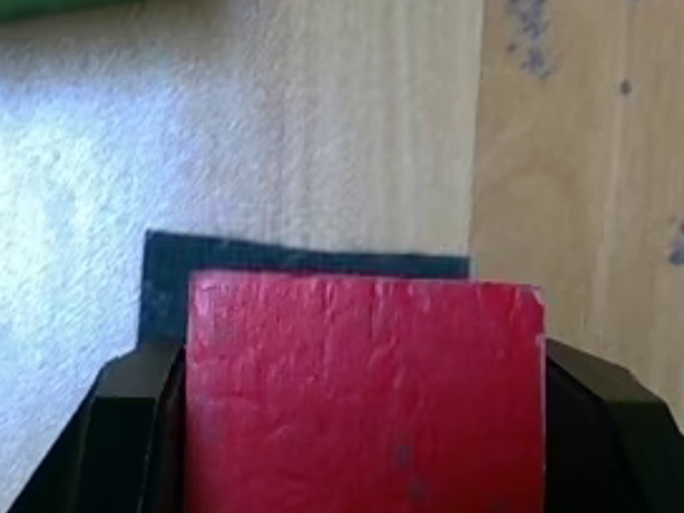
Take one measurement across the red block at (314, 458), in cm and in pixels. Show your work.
Actual size ~ 3.8 cm
Edge pixels: (185, 456), (544, 463)
Size in pixels = sqrt((544 - 185)**2 + (463 - 456)**2) = 359 px
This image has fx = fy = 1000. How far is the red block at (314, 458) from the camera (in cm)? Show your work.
Depth = focal length * actual size / size in pixels = 1000 * 3.8 / 359 = 10.6 cm
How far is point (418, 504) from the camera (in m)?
0.105
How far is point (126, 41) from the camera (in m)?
0.151
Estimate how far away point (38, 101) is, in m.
0.150
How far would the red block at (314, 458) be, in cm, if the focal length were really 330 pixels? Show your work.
Depth = focal length * actual size / size in pixels = 330 * 3.8 / 359 = 3.5 cm
